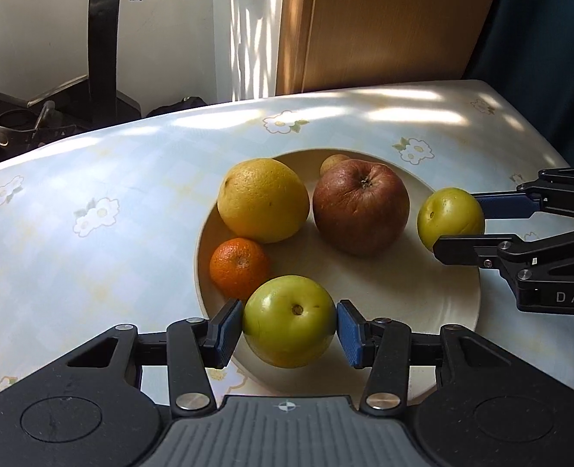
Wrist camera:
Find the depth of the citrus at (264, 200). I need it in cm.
about 19.2 cm

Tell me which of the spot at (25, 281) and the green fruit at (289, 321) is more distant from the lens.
the spot at (25, 281)

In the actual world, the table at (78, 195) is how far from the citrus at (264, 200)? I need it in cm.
about 18.4 cm

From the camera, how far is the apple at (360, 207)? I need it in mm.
about 193 mm

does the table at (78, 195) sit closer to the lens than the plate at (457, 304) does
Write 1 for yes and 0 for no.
0

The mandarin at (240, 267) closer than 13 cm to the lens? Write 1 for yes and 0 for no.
0

